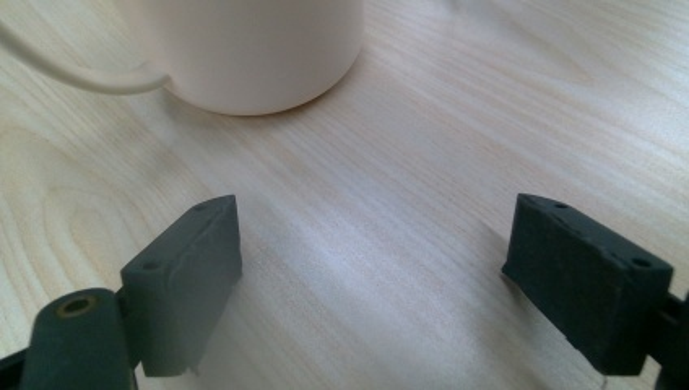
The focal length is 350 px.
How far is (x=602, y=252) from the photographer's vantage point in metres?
0.063

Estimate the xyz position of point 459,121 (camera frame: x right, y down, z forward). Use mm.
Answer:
(42, -27, 130)

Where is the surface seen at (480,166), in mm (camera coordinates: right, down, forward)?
(46, -10, 120)

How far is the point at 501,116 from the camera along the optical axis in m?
0.131

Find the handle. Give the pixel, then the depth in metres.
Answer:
(90,75), 0.096 metres

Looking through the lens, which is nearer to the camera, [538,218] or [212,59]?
[538,218]

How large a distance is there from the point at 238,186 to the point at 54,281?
0.191 feet

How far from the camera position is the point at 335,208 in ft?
0.369

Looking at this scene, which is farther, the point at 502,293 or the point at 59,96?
the point at 59,96

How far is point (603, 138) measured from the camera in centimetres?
12.6

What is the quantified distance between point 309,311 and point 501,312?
0.053 meters

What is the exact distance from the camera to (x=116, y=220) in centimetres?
11.1

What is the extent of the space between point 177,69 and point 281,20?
1.47 inches

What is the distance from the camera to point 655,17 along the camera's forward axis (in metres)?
0.159

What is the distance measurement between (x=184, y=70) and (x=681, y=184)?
0.165m

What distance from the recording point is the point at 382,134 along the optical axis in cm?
12.7

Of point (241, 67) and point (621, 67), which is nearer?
point (241, 67)

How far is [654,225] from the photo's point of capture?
0.109 meters
